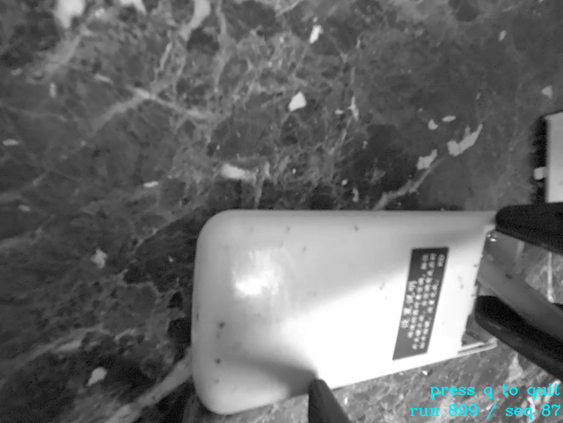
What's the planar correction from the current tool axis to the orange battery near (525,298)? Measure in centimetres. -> Right by 10.1cm / up by 1.4cm.
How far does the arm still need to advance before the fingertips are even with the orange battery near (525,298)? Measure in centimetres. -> Around 2.5cm.
